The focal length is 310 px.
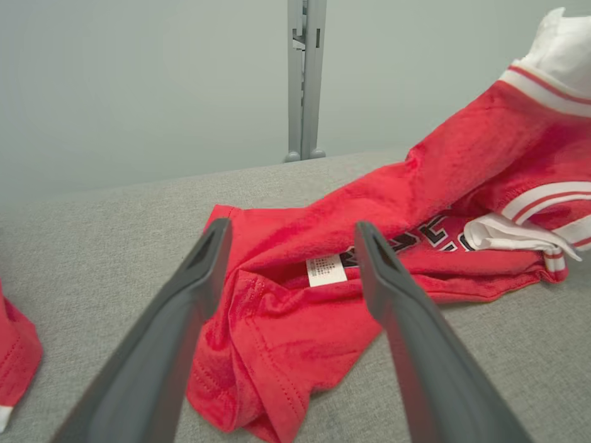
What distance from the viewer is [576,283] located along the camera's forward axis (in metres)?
0.24

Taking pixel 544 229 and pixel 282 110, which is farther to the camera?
pixel 282 110

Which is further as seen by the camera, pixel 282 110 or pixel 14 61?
pixel 282 110

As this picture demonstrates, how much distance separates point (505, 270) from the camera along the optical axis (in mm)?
224

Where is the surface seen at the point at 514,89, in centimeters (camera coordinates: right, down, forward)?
(14.5, -8.8, 20.2)

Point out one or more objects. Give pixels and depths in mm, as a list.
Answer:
- white label (327,270): 209 mm

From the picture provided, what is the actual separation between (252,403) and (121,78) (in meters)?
0.57

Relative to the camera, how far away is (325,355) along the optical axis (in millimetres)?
179

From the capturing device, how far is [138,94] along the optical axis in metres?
0.54

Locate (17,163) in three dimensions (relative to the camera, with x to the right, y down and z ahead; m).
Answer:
(-0.512, -0.107, 0.530)

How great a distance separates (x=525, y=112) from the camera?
8.20 inches

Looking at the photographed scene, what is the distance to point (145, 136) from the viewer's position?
1.910 feet

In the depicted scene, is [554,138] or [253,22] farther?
[253,22]

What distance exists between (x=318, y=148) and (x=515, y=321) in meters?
0.58

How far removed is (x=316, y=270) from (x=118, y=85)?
527mm

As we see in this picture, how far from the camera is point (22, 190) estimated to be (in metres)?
0.56

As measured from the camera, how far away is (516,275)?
9.07 inches

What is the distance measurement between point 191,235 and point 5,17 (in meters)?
0.49
